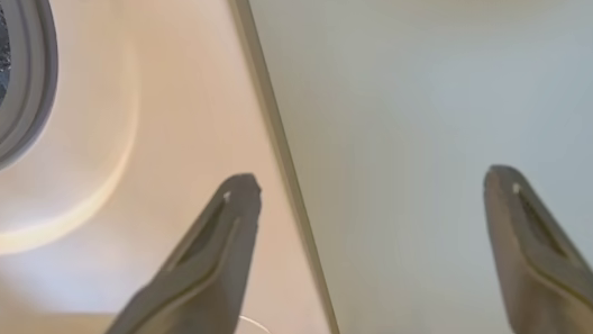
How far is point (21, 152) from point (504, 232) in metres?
0.47

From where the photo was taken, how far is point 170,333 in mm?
78

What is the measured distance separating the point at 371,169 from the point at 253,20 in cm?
13.6

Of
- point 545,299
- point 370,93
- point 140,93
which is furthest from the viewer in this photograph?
point 140,93

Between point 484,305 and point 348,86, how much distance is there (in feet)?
0.82

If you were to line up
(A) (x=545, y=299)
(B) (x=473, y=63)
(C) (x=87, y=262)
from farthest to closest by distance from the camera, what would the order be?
1. (C) (x=87, y=262)
2. (B) (x=473, y=63)
3. (A) (x=545, y=299)

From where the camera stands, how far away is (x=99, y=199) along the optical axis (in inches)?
18.52

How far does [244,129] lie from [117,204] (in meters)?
0.14

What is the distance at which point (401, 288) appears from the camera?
1.565ft

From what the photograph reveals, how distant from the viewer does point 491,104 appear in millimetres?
344

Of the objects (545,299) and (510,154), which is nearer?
(545,299)

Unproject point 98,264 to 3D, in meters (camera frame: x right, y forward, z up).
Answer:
(-0.173, 0.521, -0.086)

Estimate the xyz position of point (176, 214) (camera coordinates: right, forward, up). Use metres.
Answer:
(-0.094, 0.462, -0.038)

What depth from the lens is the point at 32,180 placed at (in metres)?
0.49

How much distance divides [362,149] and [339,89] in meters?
0.05

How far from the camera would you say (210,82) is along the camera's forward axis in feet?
1.22

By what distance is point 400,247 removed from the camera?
44.4 cm

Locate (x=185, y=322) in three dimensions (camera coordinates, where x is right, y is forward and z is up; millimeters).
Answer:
(-15, 80, -21)

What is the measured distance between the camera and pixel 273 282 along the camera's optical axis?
0.50m

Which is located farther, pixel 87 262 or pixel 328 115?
pixel 87 262

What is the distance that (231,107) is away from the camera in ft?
1.26

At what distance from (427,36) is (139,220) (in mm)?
284

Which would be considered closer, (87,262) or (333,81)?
(333,81)
